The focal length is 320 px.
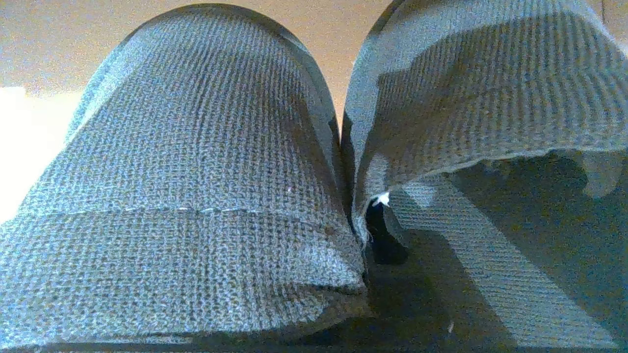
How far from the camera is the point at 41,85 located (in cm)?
27.1

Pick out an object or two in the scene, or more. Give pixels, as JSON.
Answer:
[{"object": "slippers", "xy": [196, 162]}]

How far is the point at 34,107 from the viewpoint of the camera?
0.272 m

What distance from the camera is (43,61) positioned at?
0.885 ft
